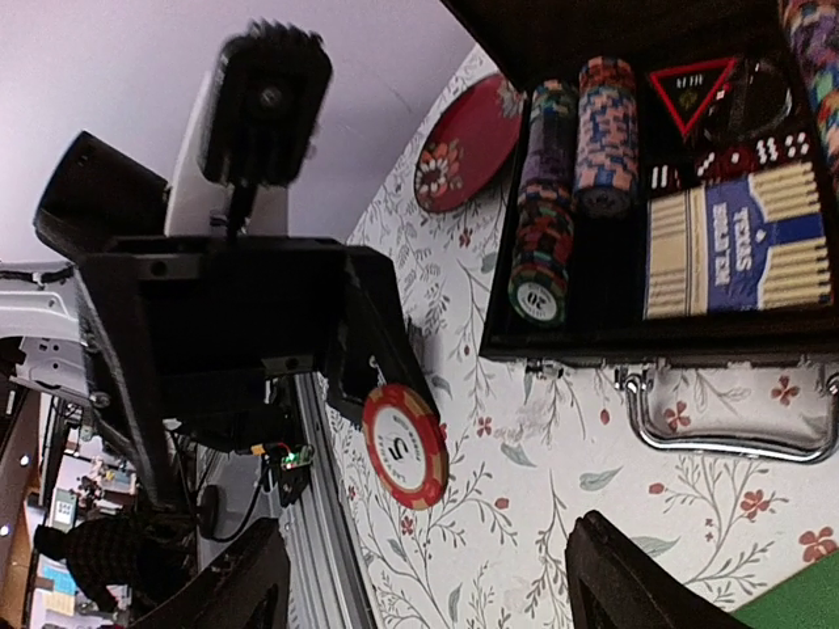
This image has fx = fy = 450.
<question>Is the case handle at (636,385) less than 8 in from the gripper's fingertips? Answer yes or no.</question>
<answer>yes</answer>
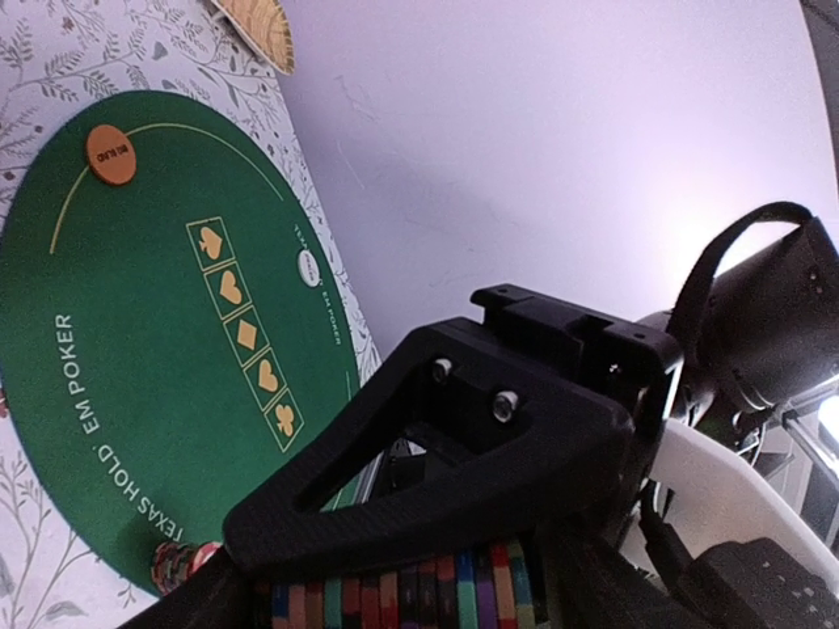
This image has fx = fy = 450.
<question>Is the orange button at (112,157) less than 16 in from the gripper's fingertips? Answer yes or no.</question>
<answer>yes</answer>
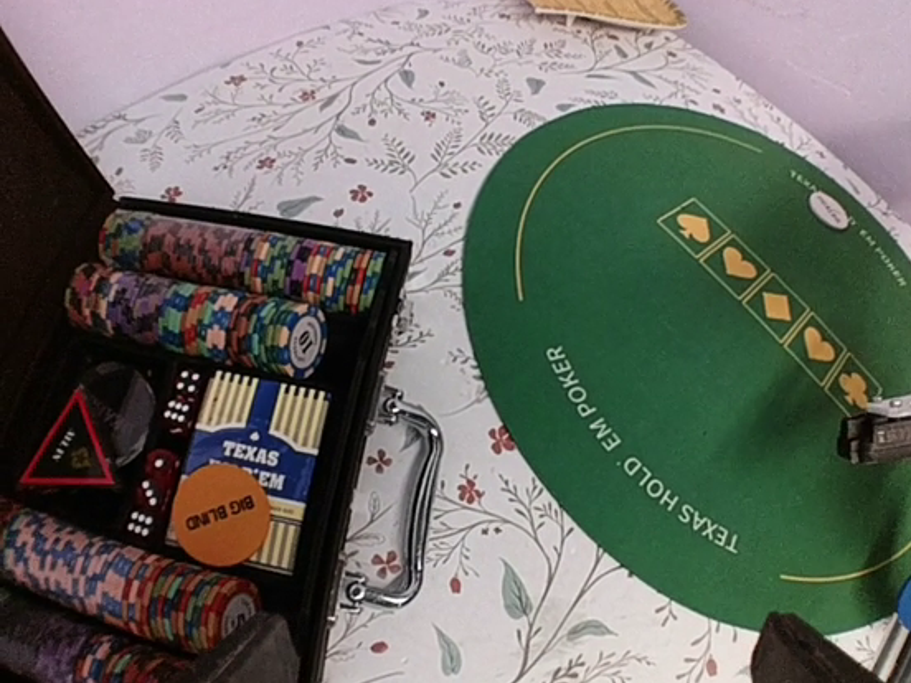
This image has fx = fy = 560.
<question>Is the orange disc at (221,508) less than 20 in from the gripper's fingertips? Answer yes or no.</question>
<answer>yes</answer>
